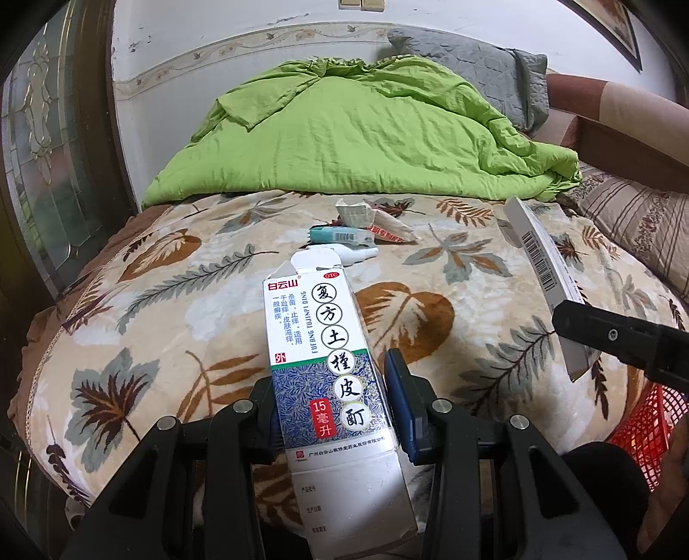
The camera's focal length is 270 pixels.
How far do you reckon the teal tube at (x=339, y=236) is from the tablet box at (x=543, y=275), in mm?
approximately 246 mm
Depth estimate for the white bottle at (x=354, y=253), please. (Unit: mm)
approximately 332 mm
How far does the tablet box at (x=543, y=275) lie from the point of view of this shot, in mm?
approximately 117 mm
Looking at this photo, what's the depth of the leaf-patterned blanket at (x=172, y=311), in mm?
approximately 265 mm
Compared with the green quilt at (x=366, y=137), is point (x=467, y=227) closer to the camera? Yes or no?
yes
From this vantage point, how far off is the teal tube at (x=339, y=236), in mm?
approximately 327 mm
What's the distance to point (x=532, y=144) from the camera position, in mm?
approximately 531 mm
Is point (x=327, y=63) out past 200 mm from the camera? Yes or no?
yes
